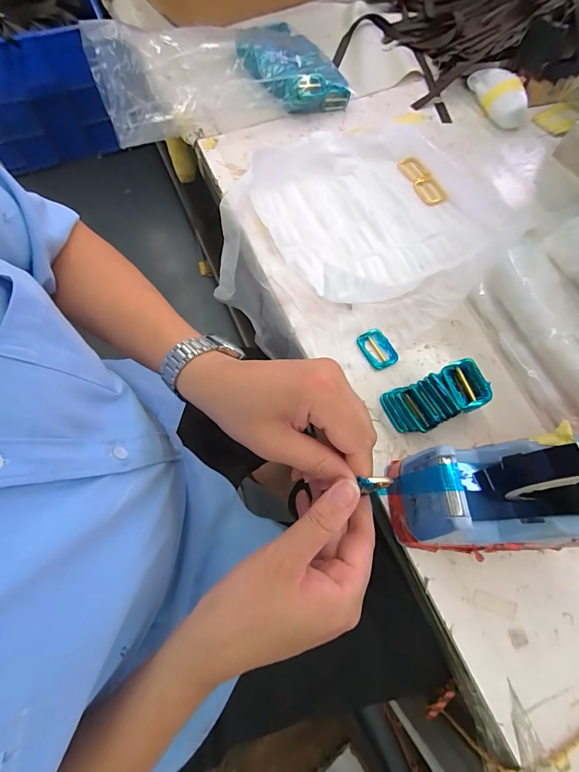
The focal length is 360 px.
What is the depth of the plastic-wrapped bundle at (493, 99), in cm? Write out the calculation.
Endpoints: (501, 68), (501, 129)
Actual size ≈ 9.4 cm
Size in the image = 129 - 68 = 61 px
Distance = focal length · actual size / size in the image = 360 · 9.4 / 61 = 55.5 cm
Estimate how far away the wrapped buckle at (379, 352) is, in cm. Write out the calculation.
Endpoints: (365, 332), (390, 367)
Actual size ≈ 4.6 cm
Size in the image = √((390 - 365)² + (367 - 332)²) = 43 px
Distance = focal length · actual size / size in the image = 360 · 4.6 / 43 = 38.5 cm
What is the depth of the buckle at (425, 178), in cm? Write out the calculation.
Endpoints: (404, 158), (439, 204)
Actual size ≈ 7.9 cm
Size in the image = √((439 - 404)² + (204 - 158)²) = 58 px
Distance = focal length · actual size / size in the image = 360 · 7.9 / 58 = 49.0 cm
